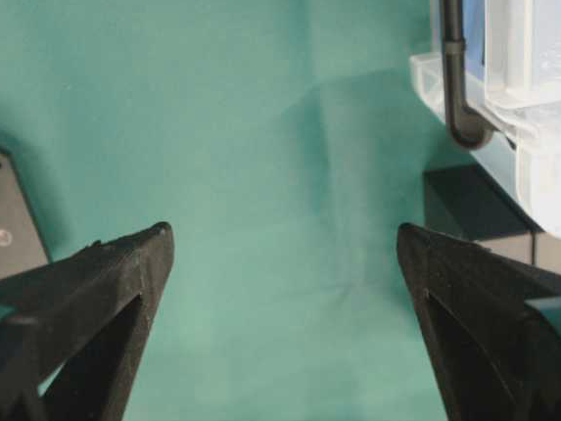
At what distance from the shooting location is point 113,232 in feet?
1.298

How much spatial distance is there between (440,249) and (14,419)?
0.295 ft

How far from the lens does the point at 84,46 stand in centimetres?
34.1

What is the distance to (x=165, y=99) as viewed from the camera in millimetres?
360

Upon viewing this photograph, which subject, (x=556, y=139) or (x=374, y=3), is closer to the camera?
(x=556, y=139)

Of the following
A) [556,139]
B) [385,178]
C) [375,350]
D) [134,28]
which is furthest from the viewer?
[375,350]

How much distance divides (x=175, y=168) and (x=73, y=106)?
0.225 ft

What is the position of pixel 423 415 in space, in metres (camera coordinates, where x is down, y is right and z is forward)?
(0.166, 0.116, 0.505)

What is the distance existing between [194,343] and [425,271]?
326 millimetres

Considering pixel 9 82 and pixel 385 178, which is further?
pixel 385 178

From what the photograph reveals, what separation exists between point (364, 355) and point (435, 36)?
0.237 metres

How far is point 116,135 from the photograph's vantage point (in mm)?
366

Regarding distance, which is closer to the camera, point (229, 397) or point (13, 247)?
point (13, 247)

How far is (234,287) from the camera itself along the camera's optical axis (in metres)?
0.425

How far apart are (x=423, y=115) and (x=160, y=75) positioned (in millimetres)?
161

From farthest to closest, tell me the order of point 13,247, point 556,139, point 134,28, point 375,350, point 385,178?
point 375,350, point 385,178, point 13,247, point 134,28, point 556,139

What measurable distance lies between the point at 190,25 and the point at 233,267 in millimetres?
160

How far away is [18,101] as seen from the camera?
35.0 centimetres

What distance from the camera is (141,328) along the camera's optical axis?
143 mm

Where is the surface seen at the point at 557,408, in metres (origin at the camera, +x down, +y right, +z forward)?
(0.028, 0.040, 0.089)

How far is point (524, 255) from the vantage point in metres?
0.334

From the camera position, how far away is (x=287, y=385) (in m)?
0.473

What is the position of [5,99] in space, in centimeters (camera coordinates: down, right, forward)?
(-6.2, -15.5, 34.9)
